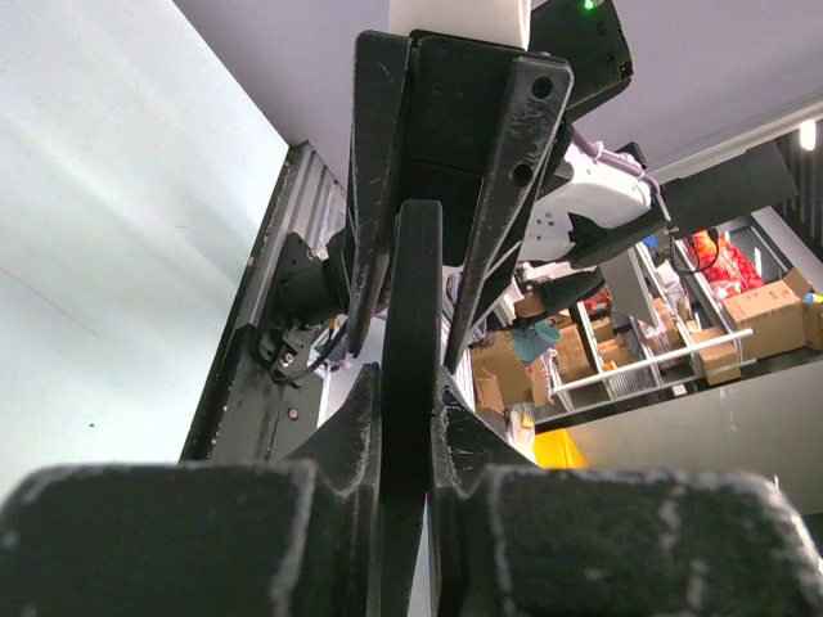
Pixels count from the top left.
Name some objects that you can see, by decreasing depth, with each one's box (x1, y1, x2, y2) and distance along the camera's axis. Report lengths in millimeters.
cardboard box: [554, 325, 595, 383], 4299 mm
cardboard box: [592, 317, 615, 343], 4257 mm
cardboard box: [598, 335, 634, 368], 4217 mm
white metal shelf: [549, 244, 754, 419], 4108 mm
red patterned bag: [693, 231, 764, 301], 4090 mm
cardboard box: [691, 326, 742, 386], 3995 mm
cardboard box: [723, 280, 805, 360], 3833 mm
cardboard box: [472, 332, 548, 410], 3718 mm
teal bucket: [511, 321, 561, 365], 3524 mm

